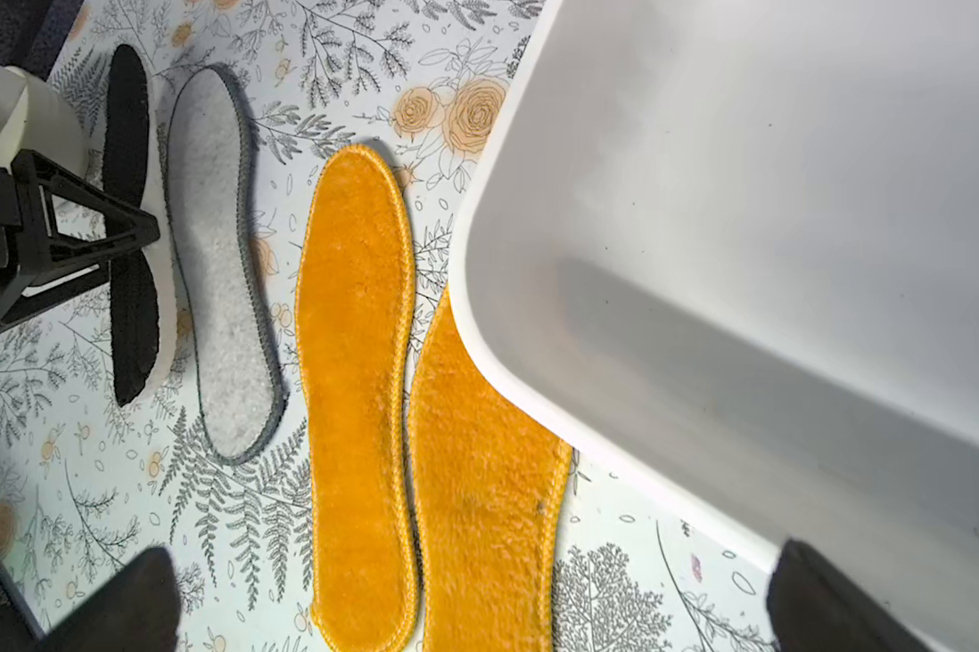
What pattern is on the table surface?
Floral
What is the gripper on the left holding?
It is holding a black and white insole.
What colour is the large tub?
White
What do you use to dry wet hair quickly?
A hair dryer
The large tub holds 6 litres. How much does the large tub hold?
6 litres
